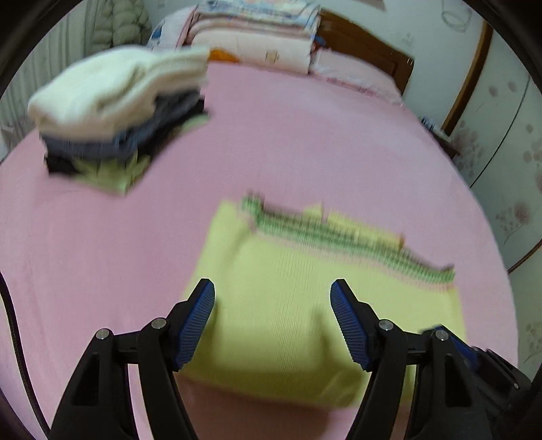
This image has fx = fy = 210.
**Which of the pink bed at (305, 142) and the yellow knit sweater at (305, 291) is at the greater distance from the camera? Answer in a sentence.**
Depth comparison of the pink bed at (305, 142) and the yellow knit sweater at (305, 291): the farther is the pink bed.

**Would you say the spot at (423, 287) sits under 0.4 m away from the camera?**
Yes.

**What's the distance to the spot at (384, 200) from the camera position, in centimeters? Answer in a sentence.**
The spot at (384, 200) sits 31.7 cm from the camera.

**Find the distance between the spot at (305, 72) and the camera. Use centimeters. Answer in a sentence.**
The spot at (305, 72) lies at roughly 80.2 cm from the camera.

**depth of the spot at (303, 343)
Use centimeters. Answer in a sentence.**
The distance between the lens and the spot at (303, 343) is 16.0 cm.

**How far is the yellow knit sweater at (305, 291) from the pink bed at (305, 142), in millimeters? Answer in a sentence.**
A straight line from the yellow knit sweater at (305, 291) to the pink bed at (305, 142) would be 297 mm long.

